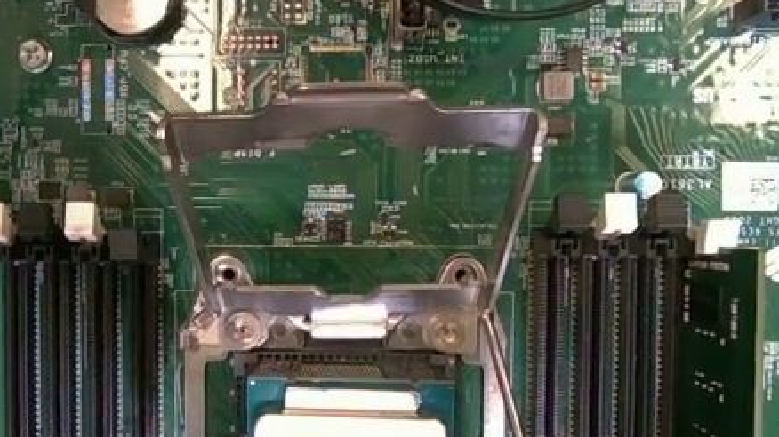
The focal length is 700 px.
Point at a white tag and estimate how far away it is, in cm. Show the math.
Pixel: (753, 185)
Endpoints: (750, 162), (750, 212)
Size in the image = 212 − 162 = 50 px
True size ≈ 1.2 cm
Depth = focal length × true size ÷ size in the image = 700 × 1.2 ÷ 50 = 16.8 cm
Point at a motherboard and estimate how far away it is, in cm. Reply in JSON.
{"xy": [331, 203], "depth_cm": 16.7}
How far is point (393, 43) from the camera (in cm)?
16.5
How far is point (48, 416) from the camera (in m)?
0.169
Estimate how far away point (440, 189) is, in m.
0.165
